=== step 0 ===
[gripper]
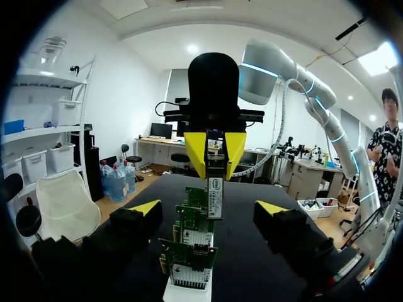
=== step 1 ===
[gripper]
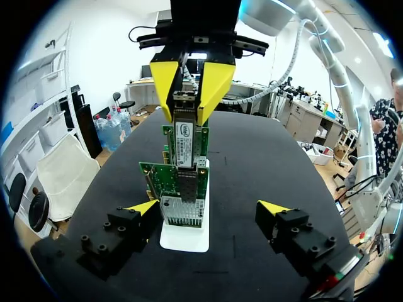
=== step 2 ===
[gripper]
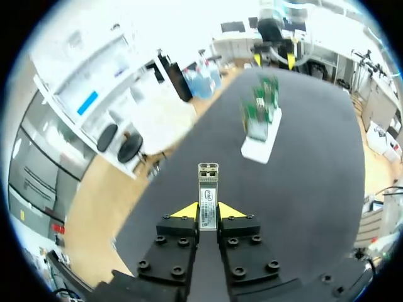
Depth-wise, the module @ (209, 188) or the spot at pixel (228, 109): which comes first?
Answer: The module @ (209, 188).
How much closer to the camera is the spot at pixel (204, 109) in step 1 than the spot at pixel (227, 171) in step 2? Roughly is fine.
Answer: 0.3 meters.
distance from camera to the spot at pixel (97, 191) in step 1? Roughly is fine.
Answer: ~0.2 meters.
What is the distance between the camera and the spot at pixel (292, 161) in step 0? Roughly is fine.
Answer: ~1.8 meters.
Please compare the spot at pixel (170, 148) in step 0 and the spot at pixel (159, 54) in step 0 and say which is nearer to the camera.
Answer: The spot at pixel (159, 54) in step 0.
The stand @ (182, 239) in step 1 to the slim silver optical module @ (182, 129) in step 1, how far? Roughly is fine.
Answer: ~0.2 meters.
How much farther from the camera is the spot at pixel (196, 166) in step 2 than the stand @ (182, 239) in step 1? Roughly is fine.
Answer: 0.2 meters.
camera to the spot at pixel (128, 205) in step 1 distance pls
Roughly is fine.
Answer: ~0.2 meters.
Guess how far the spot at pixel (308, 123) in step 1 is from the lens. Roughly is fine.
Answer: ~1.5 meters.
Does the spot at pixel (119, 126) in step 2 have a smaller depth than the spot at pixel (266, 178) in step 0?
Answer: Yes.
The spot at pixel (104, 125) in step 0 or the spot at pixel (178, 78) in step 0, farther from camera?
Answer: The spot at pixel (178, 78) in step 0.
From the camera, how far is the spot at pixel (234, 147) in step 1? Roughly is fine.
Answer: ~0.4 meters.
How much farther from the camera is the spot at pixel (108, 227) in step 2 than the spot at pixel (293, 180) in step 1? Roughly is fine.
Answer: 0.9 meters.
